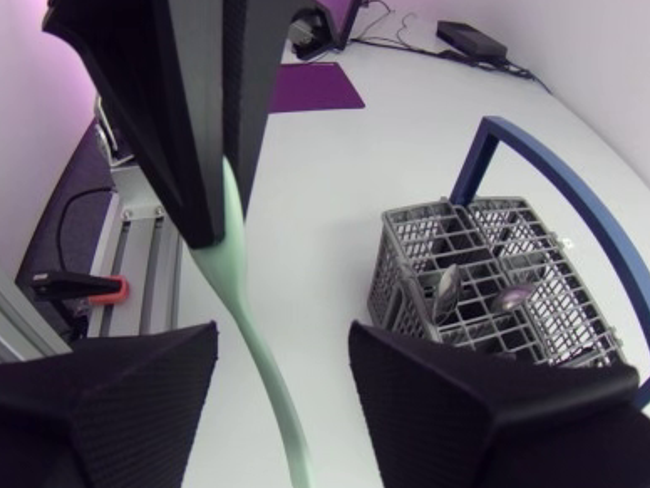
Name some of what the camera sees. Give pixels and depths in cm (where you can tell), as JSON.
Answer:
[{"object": "pale green utensil", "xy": [270, 373]}, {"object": "grey cutlery basket", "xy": [488, 269], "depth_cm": 26.2}, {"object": "white table", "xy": [320, 186], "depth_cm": 50.8}]

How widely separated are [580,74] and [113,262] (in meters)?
1.035

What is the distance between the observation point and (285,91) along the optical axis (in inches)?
28.01

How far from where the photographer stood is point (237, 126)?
0.279 ft

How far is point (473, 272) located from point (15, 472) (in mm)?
280

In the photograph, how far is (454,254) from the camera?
0.270 metres

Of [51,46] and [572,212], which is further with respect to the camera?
[51,46]

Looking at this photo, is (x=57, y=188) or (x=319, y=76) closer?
(x=319, y=76)

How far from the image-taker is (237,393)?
309 mm

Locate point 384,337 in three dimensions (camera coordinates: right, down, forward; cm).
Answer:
(1.7, 2.6, 10.3)

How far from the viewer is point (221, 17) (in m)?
0.077

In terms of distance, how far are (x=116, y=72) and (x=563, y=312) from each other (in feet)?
1.077

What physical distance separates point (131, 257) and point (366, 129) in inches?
16.85

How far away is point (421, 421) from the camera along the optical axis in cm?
7.2

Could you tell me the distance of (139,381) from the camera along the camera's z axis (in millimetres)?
64

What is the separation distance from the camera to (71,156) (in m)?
1.717

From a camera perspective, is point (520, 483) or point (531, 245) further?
point (531, 245)

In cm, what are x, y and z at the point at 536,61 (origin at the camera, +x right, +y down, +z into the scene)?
(61.0, -50.1, 86.3)
